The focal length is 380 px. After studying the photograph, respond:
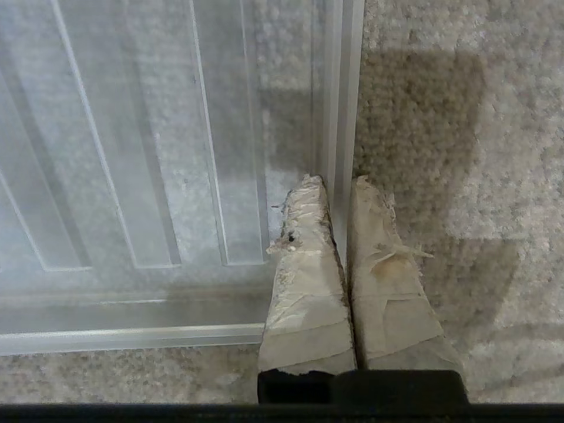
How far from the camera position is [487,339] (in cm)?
16.1

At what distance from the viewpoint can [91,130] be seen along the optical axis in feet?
0.40

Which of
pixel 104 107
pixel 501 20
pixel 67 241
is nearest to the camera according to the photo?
pixel 501 20

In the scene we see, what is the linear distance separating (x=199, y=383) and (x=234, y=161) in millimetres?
108

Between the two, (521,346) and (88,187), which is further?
(521,346)

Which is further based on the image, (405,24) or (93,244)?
(93,244)

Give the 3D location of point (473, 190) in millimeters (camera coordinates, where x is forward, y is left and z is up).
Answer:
(120, -63, 7)

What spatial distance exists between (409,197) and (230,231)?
2.58 inches

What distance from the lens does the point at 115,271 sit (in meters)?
0.15

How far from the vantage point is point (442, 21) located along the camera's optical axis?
0.10 meters

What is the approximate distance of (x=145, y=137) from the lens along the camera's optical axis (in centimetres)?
12.4

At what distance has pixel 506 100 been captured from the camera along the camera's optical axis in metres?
0.10

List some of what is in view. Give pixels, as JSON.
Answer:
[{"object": "flat ribbed clear plastic lid", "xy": [103, 175]}]

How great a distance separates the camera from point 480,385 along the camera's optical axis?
17.9 centimetres

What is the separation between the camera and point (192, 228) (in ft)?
0.47

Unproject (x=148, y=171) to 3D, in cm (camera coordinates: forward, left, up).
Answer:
(13.0, 4.5, 1.3)

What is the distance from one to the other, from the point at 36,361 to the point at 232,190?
0.384 ft

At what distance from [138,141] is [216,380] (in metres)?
0.11
